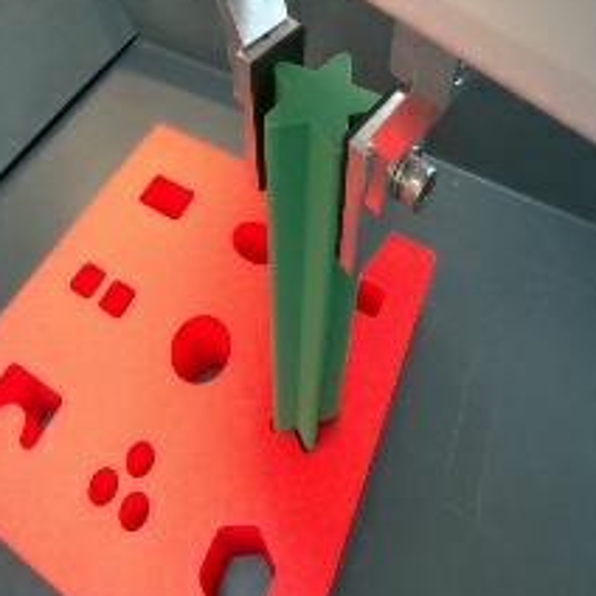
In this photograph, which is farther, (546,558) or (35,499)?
(546,558)

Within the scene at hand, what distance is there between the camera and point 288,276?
0.158 meters

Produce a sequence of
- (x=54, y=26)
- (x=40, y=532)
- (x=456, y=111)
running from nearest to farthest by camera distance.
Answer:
(x=40, y=532)
(x=456, y=111)
(x=54, y=26)

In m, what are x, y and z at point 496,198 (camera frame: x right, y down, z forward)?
(0.171, -0.065, 0.379)

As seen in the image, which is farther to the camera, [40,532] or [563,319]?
[563,319]

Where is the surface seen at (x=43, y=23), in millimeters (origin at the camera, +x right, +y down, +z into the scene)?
(-248, -200, 419)

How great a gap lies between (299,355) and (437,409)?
14.8 cm

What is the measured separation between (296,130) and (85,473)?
178 mm

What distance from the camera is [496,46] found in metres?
0.073

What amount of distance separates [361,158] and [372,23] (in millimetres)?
301

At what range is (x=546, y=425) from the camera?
0.288m

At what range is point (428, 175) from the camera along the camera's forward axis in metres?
0.108

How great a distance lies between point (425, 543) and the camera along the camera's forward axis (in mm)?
255

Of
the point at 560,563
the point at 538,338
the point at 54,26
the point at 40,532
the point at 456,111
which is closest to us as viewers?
the point at 40,532

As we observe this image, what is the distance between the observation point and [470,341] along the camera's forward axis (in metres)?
0.316

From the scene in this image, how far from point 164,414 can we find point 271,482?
0.212ft

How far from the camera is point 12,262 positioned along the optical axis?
342 mm

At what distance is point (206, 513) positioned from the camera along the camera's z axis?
0.215 metres

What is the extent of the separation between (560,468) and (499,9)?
0.888 feet

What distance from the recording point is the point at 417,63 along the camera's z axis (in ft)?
0.338

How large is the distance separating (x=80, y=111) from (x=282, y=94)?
14.58 inches

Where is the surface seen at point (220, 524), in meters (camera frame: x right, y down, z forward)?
(-0.038, 0.083, 0.212)

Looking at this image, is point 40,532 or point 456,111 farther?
point 456,111
